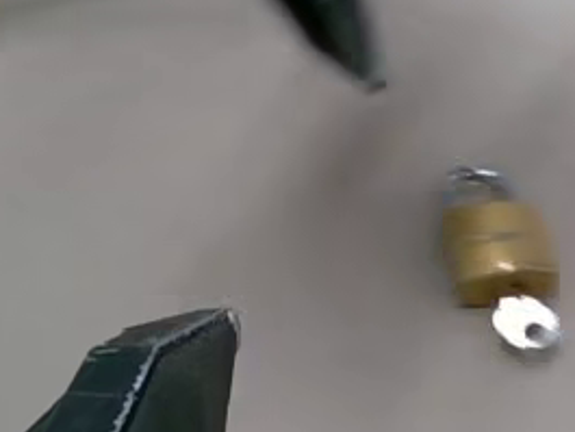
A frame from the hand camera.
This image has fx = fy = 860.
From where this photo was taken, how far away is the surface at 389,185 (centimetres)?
21
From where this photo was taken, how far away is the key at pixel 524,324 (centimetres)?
18
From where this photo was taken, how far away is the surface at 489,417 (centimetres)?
16
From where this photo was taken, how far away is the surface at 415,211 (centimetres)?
21
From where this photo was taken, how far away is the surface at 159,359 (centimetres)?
8
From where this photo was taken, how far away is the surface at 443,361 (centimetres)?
18
